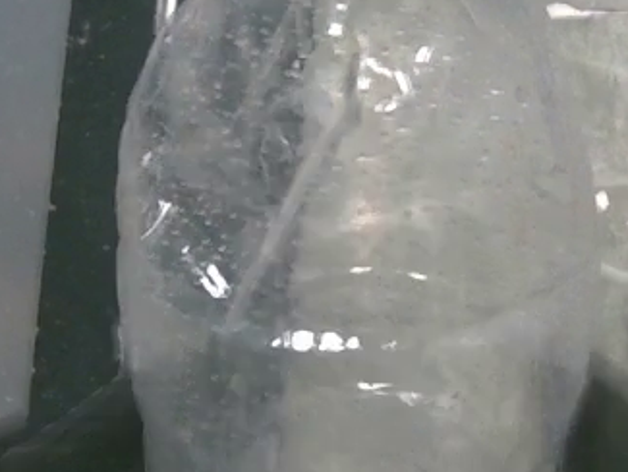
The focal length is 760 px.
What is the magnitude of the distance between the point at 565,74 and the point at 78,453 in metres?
0.278

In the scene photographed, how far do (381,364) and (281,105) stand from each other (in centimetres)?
2.8

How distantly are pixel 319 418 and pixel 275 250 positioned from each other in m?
0.018

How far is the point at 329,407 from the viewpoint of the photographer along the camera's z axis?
0.080 metres

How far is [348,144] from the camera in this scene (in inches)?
3.03

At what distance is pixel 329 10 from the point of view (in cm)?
7.8

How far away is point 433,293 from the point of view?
7.8 centimetres

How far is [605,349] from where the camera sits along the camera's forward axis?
0.294 meters

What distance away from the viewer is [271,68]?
79mm

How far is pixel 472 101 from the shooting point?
7.8 cm

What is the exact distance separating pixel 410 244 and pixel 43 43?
1.172 ft

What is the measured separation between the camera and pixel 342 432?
0.263ft

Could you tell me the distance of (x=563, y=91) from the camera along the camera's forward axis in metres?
0.320

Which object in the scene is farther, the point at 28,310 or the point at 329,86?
the point at 28,310

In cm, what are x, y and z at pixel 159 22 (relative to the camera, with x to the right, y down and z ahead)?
(-7.3, -10.1, 37.4)

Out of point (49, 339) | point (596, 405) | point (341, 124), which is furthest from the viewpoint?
point (49, 339)

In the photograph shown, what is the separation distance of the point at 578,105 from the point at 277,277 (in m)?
0.272

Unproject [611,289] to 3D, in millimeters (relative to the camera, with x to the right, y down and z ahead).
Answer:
(121, 22, 298)

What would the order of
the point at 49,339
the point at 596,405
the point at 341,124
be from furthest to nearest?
the point at 49,339 > the point at 596,405 > the point at 341,124

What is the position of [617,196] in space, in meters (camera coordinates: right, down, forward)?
(0.126, -0.017, 0.305)

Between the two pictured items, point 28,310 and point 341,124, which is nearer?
point 341,124

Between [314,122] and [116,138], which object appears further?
[116,138]
